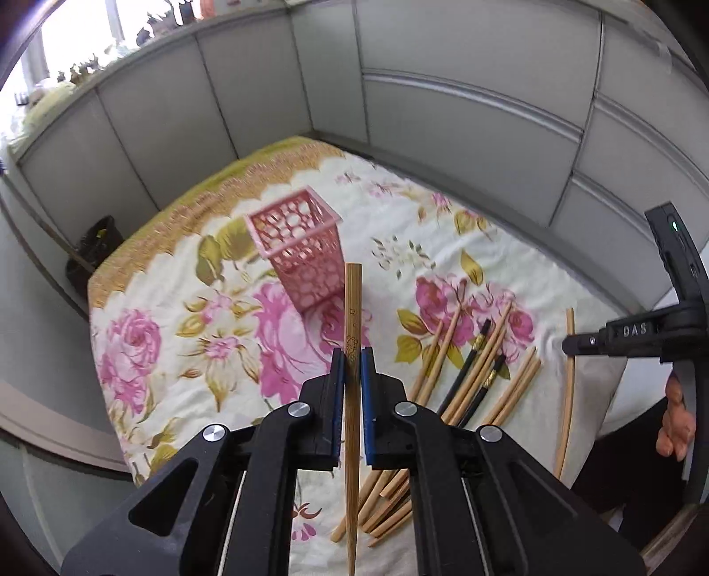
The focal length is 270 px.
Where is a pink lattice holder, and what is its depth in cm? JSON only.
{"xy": [318, 273], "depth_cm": 27.5}
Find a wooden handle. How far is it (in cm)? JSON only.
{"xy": [353, 270], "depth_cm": 13.1}
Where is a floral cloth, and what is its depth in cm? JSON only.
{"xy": [203, 340], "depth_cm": 29.2}
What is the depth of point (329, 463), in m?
0.07
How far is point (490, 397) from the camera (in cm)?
22.0
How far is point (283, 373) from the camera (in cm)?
26.2
